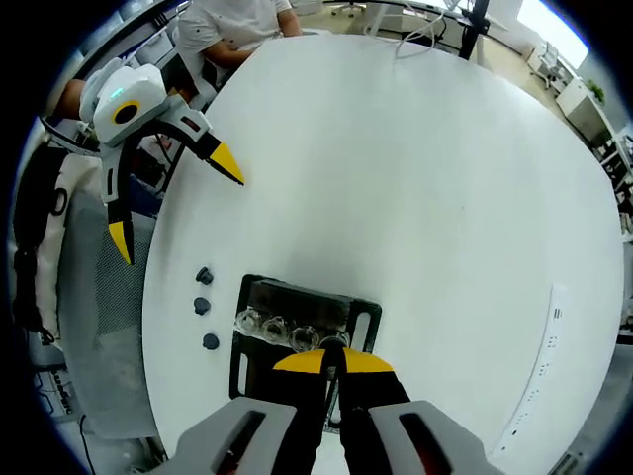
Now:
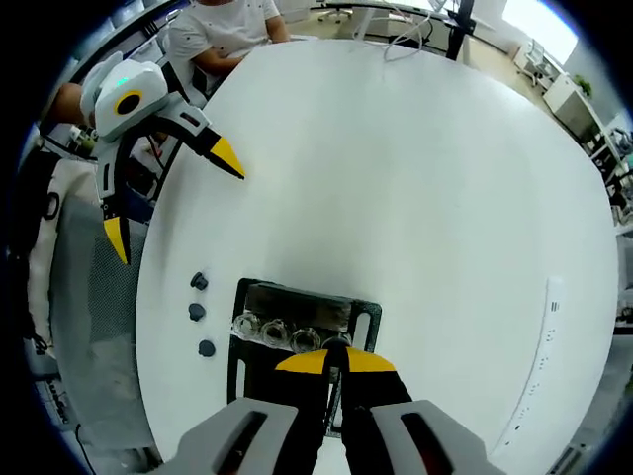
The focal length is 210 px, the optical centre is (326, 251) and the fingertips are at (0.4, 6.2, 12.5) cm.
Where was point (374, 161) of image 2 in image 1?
[381, 164]
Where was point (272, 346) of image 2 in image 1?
[272, 343]
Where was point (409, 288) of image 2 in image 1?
[412, 291]
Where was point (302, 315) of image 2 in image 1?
[303, 313]
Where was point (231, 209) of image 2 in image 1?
[237, 208]
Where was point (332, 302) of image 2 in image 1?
[332, 301]
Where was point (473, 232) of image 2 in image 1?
[477, 237]
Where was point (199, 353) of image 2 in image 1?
[203, 346]
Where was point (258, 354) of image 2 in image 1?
[260, 350]
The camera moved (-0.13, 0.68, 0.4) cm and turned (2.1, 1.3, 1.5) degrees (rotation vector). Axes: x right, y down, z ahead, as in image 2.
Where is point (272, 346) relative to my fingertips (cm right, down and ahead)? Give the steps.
Match in image 1: (272, 343)
Lens distortion: small
Corrected for the turn = (272, 343) rotated by (-2.1, -1.3, -1.5) degrees = (269, 354)
Parallax in y = 354 - 346 = 8 px, too small to triangulate
Estimated depth ≈ 13.4 cm
Right of the camera ≈ -3.9 cm
Down from the camera ≈ 6.7 cm
Offset = (right, down, depth) - fingertips = (-3.9, 6.7, 13.4) - (0.4, 6.2, 12.5) = (-4.3, 0.5, 0.9) cm
Between the fingers? maybe
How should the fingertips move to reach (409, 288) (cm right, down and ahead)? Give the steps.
Match in image 1: (412, 291)
Lens distortion: small
Corrected for the turn = (412, 291) rotated by (-2.1, -1.3, -1.5) degrees = (408, 296)
Parallax in y = 296 - 288 = 8 px, too small to triangulate
Estimated depth ≈ 18.4 cm
Right of the camera ≈ 7.8 cm
Down from the camera ≈ 3.5 cm
Offset = (right, down, depth) - fingertips = (7.8, 3.5, 18.4) - (0.4, 6.2, 12.5) = (7.4, -2.7, 5.9) cm
Between the fingers? no
